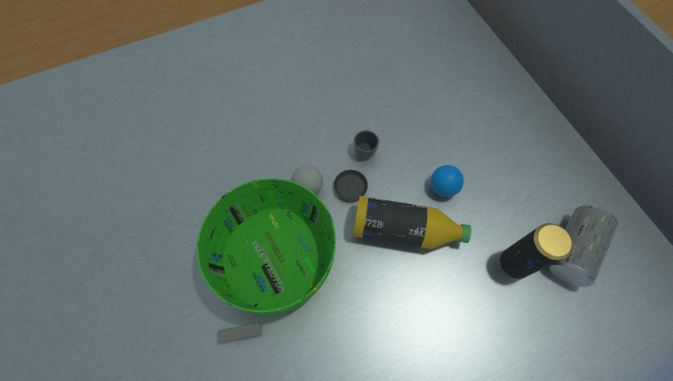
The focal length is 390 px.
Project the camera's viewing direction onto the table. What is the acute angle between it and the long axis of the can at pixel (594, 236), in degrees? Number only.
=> 34
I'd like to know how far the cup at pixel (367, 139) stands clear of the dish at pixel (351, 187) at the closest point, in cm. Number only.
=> 3
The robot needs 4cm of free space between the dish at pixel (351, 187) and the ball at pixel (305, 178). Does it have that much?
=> No
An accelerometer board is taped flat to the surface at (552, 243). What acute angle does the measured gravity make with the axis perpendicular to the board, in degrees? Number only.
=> 0
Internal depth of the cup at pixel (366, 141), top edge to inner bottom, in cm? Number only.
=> 3
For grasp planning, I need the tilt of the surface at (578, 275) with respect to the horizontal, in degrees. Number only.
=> 89
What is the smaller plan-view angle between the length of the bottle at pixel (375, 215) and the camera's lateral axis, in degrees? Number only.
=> 10
